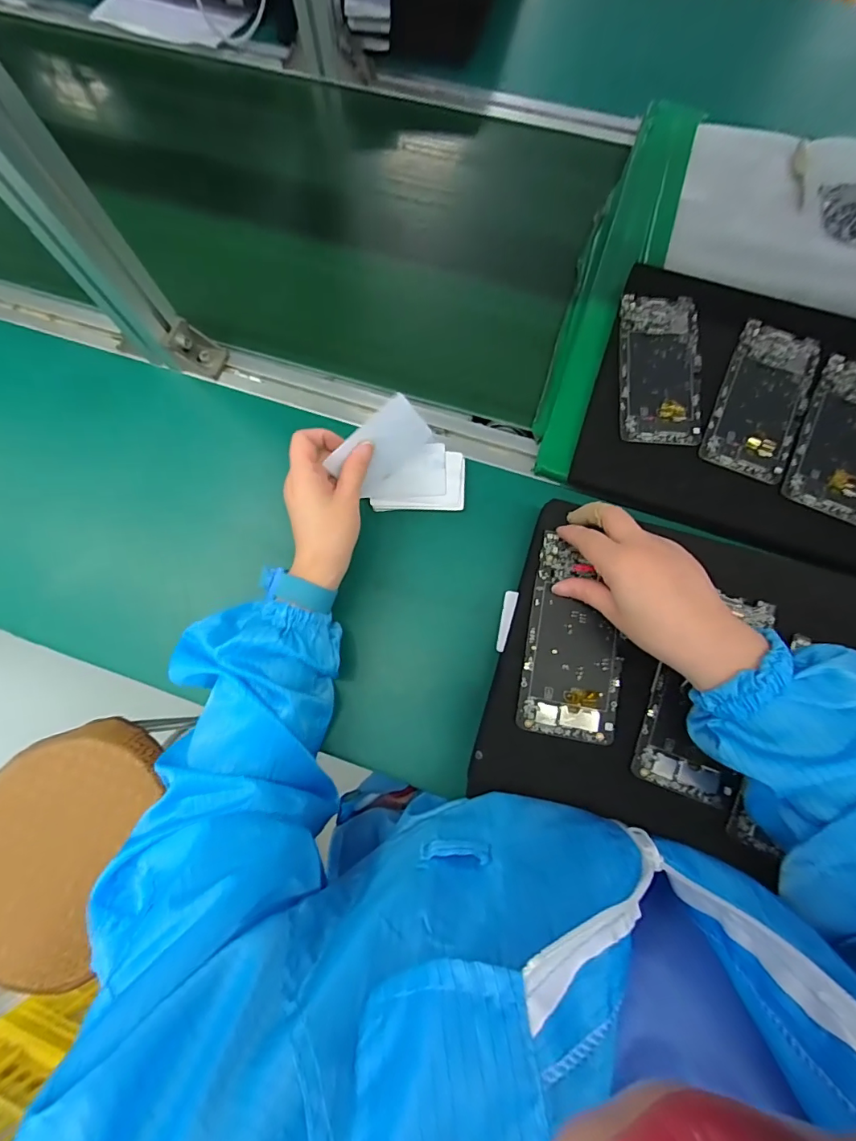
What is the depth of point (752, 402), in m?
0.435
